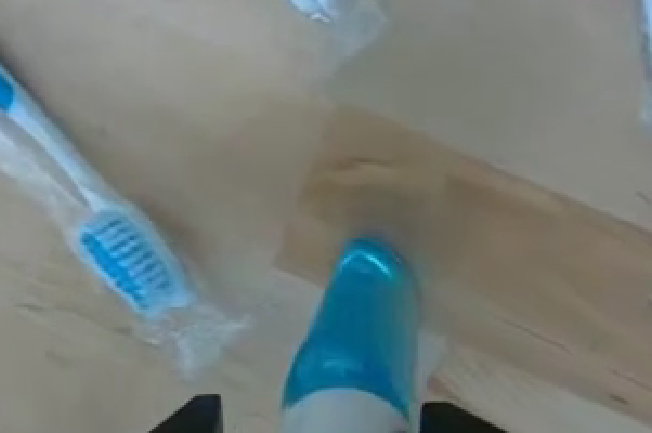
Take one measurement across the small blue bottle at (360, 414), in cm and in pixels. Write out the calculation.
True size ≈ 2.1 cm
Edges: (284, 393), (417, 430)
Size in pixels = √((417 - 284)² + (430 - 393)²) = 138 px
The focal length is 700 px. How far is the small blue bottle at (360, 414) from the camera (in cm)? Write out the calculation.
Distance from the camera = focal length · true size / size in pixels = 700 · 2.1 / 138 = 10.7 cm
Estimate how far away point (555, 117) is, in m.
0.157
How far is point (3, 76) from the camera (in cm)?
17.4
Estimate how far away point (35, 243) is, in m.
0.189
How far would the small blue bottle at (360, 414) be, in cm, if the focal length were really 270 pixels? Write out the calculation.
Distance from the camera = focal length · true size / size in pixels = 270 · 2.1 / 138 = 4.1 cm
